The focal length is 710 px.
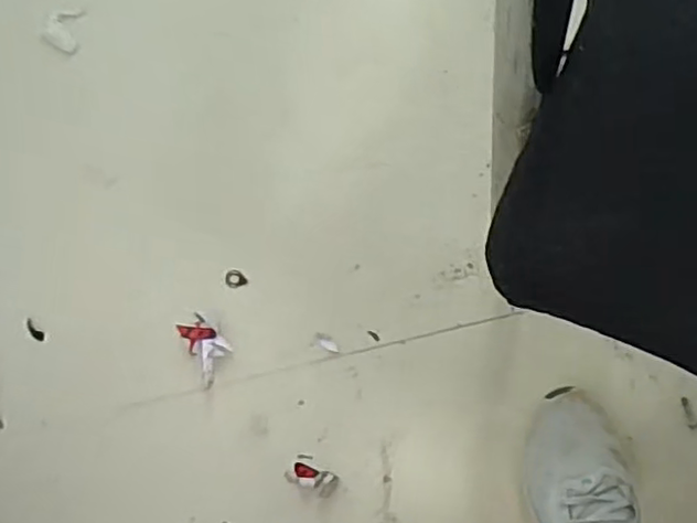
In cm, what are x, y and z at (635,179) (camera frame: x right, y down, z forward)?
(10.9, -3.1, 25.4)

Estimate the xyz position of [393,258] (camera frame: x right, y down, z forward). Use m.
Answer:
(0.052, -0.002, 0.754)

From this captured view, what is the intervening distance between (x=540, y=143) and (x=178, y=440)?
619 millimetres

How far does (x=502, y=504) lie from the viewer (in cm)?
70.9

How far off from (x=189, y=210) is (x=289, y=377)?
0.203 meters

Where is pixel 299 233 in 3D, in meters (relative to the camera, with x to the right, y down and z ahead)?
(-0.045, -0.029, 0.783)

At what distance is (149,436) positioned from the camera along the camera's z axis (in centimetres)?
78.8

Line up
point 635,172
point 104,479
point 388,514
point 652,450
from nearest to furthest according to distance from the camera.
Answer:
point 635,172
point 652,450
point 388,514
point 104,479

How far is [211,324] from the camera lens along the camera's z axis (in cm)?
78.3

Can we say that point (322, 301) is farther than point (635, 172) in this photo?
Yes

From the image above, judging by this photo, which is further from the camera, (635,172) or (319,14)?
(319,14)

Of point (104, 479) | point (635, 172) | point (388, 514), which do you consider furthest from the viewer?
point (104, 479)

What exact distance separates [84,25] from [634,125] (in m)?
0.737

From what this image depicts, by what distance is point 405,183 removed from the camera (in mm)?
759

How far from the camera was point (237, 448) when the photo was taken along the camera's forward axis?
0.778 meters

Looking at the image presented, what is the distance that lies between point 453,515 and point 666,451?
0.744ft

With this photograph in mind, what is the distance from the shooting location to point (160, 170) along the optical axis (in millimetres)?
803

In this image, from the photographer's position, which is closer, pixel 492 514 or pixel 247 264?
pixel 492 514

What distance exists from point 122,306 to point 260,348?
0.145 m

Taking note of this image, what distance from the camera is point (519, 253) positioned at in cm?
28.2

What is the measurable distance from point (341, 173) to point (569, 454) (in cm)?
37.1

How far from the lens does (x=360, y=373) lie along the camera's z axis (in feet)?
2.458

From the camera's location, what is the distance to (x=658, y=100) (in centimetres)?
25.3
